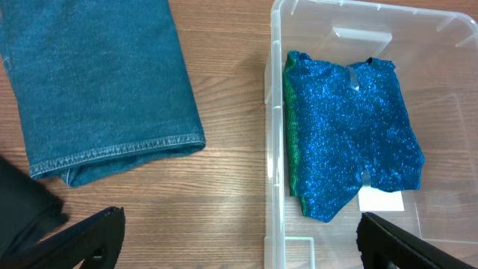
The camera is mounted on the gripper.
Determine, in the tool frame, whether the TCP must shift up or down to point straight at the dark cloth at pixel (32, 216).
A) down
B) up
A
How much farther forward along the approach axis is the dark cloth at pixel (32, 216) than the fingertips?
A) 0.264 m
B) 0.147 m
B
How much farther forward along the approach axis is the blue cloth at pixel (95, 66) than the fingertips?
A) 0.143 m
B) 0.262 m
B
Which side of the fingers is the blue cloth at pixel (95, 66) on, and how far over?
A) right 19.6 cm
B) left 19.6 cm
B
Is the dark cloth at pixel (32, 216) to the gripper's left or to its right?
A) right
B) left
B
